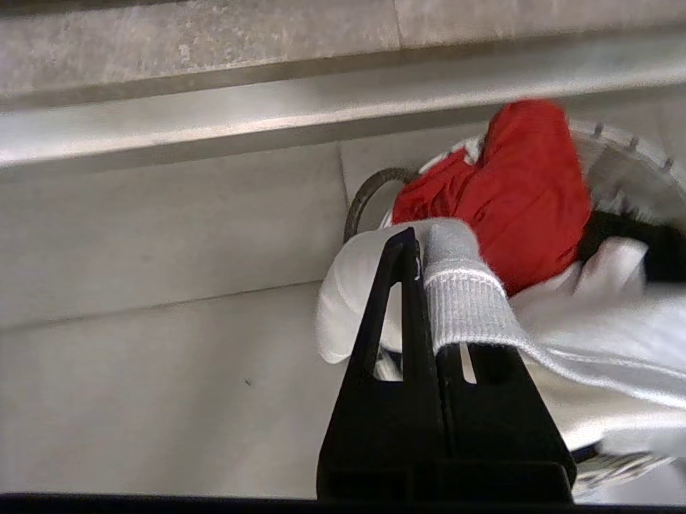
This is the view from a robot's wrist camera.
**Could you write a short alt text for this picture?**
A black gripper reaches over a basket of clothes on a tiled floor.

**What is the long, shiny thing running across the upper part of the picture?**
A silvery metal strip or ledge

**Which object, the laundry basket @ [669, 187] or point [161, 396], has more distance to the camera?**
Point [161, 396]

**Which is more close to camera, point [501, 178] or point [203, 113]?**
Point [501, 178]

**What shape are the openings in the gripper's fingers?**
Long and narrow, tapering towards the tips

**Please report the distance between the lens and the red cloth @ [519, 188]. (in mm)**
Approximately 426 mm

